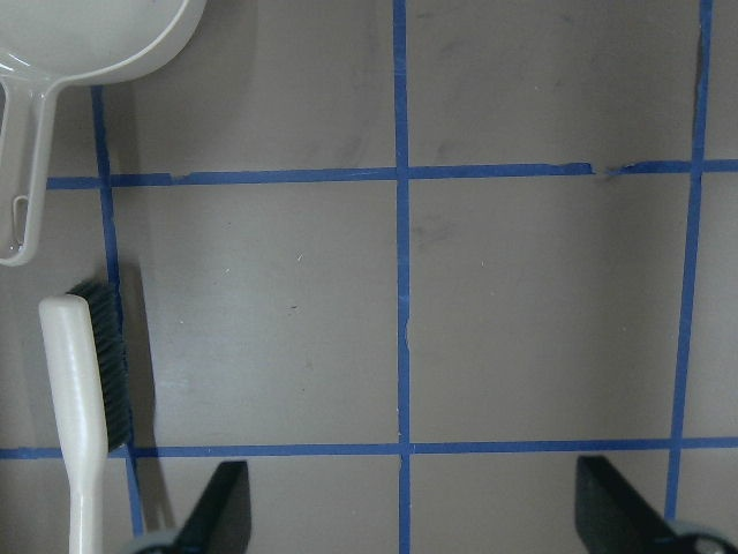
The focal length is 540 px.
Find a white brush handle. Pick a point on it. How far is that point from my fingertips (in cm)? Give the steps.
Where the fingertips would meet: at (411, 471), depth ≈ 16.0 cm
White brush handle: at (65, 314), depth ≈ 39.7 cm
Forward = object depth - fingertip depth = 39.7 - 16.0 = 23.7 cm
Right of the fingertips ≈ -23.9 cm
Down from the fingertips ≈ -3.1 cm
Total distance = √(forward² + right² + down²) = √(23.7² + (-23.9)² + (-3.1)²) = 33.8 cm
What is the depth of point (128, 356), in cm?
46.2
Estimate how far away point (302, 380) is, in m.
0.465
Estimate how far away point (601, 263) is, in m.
0.447
